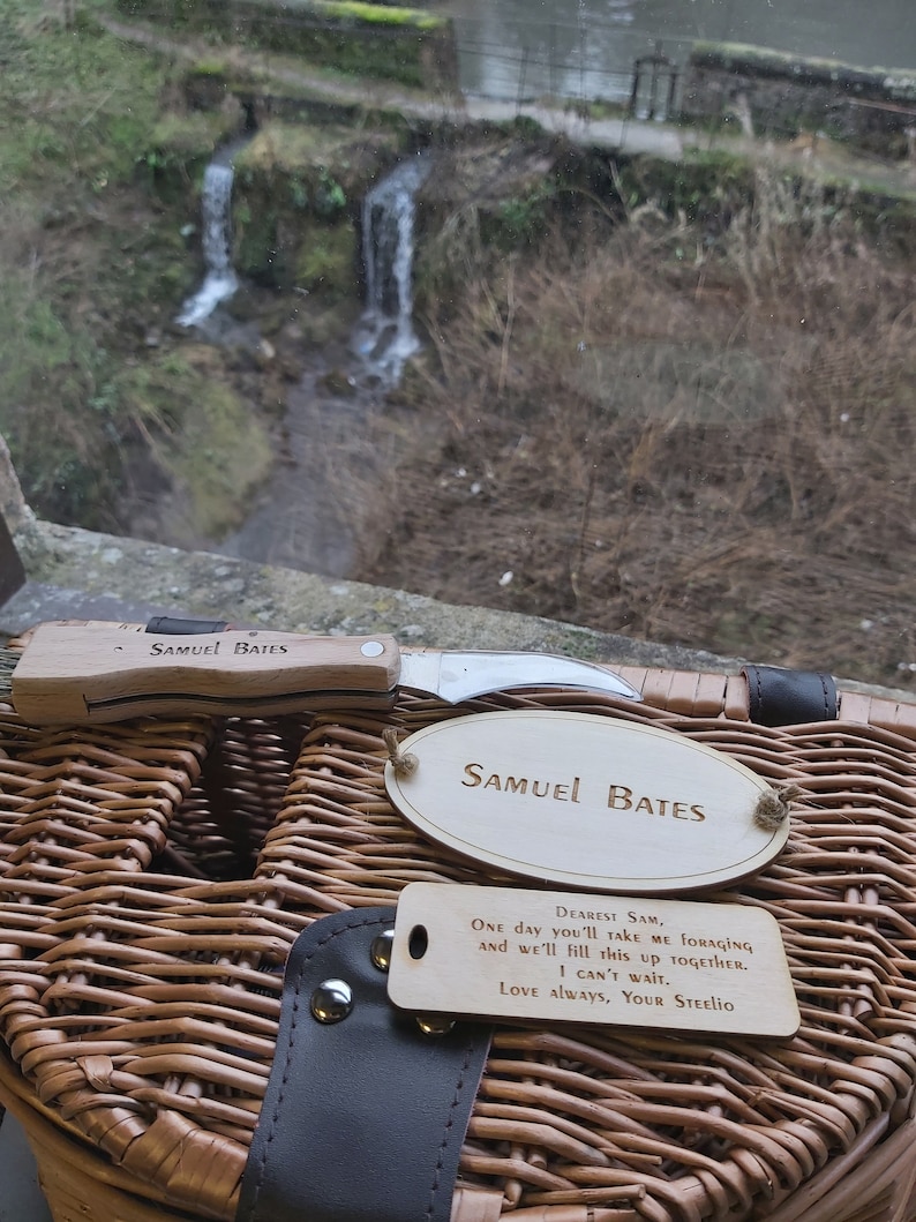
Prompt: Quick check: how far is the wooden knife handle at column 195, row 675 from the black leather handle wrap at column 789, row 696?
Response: It comes to 18.2 cm.

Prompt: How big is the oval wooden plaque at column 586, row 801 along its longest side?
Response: Roughly 11.4 cm.

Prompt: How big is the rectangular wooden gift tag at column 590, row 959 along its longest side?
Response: 10.1 cm, roughly.

